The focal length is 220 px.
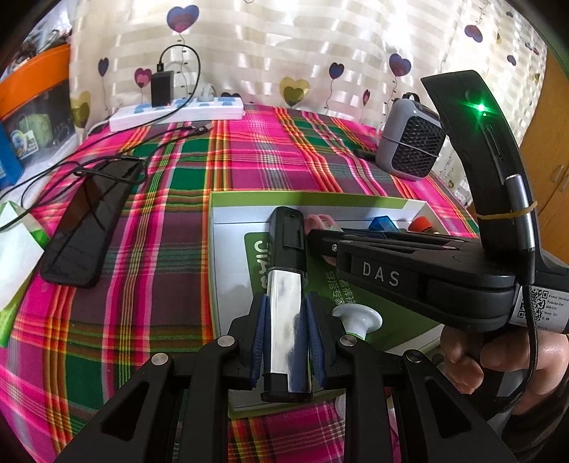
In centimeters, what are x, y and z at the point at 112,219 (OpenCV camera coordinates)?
(-15.2, -2.0, 14.9)

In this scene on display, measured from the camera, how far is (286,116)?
15.67 inches

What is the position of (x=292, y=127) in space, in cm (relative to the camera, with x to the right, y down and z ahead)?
(1.5, -20.6, 35.8)

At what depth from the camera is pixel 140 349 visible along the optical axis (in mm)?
104

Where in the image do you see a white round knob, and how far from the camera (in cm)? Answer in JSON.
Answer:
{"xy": [357, 317], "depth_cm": 12.0}

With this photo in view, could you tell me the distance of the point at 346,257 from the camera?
0.098 m

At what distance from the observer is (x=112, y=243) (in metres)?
0.144

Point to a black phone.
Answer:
(85, 221)

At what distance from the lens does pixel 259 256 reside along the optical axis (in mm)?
166

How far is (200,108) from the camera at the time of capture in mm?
302

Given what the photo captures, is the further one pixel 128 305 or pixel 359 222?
pixel 359 222

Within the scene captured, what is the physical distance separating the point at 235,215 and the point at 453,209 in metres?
0.387

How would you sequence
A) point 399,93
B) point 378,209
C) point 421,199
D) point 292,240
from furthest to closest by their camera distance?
1. point 399,93
2. point 421,199
3. point 378,209
4. point 292,240

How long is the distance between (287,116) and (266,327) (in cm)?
41.8

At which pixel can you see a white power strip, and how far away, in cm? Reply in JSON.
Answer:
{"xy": [178, 110], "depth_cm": 29.0}

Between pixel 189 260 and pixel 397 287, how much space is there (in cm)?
13.8

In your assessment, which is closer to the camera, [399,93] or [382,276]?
[382,276]

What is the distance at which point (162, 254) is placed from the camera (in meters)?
0.150

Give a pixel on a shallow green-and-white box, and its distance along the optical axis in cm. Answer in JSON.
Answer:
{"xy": [320, 198], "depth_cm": 18.2}

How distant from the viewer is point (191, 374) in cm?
6.1

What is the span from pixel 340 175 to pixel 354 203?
0.321 feet
